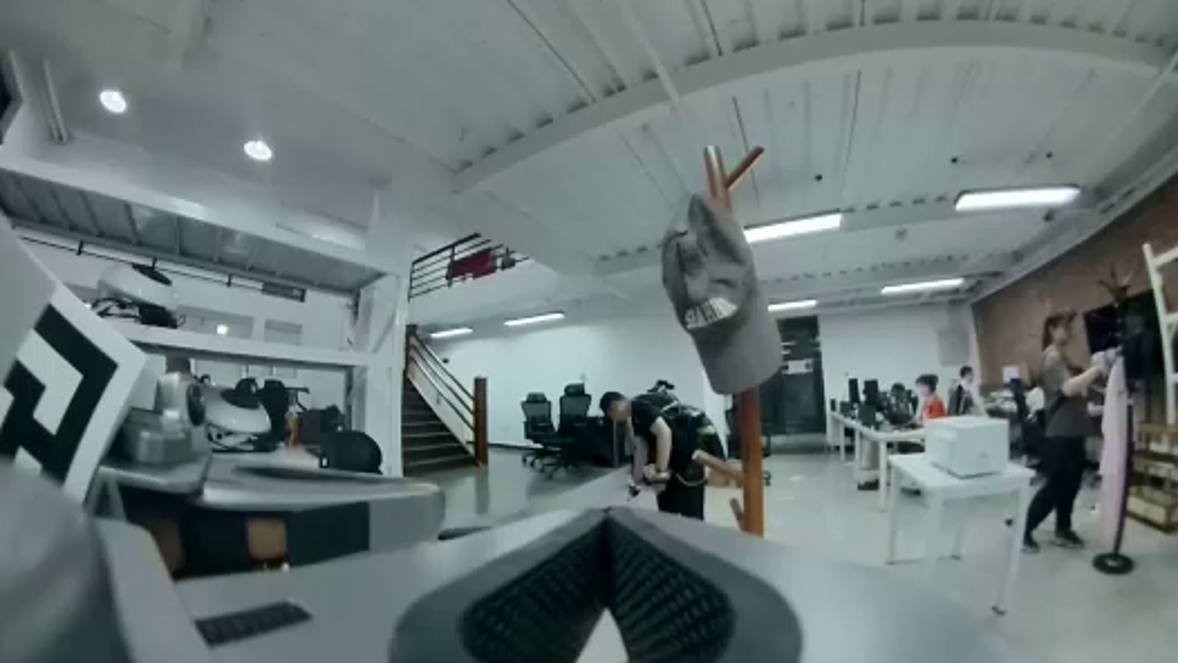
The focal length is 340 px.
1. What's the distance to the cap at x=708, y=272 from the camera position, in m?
0.422
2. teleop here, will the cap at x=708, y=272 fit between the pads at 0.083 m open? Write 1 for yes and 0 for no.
0
